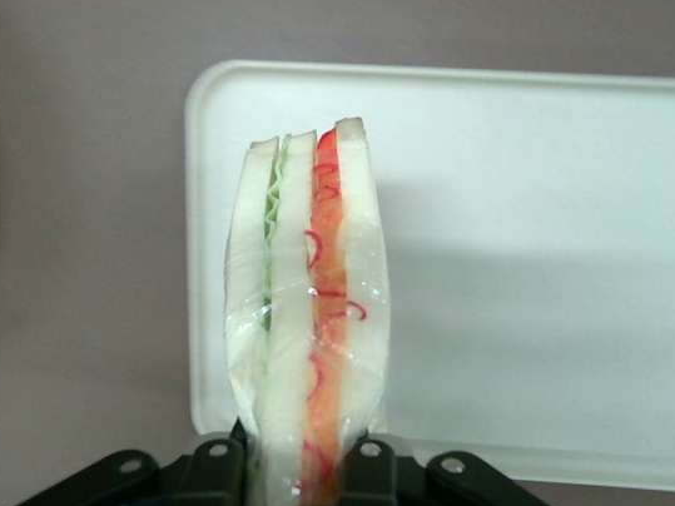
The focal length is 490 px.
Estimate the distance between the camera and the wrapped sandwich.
135 mm.

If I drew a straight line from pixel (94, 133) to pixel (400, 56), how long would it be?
203 mm.

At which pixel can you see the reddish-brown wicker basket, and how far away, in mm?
I can't tell, because I don't see any reddish-brown wicker basket.

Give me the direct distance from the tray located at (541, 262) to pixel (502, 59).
129 mm.

